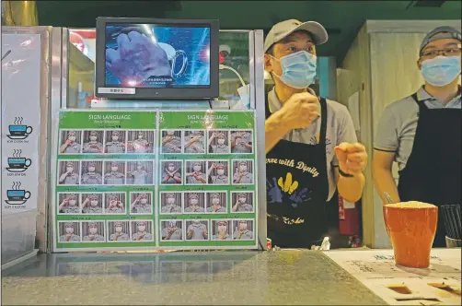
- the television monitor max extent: 29 centimeters
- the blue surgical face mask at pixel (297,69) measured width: 14 centimeters
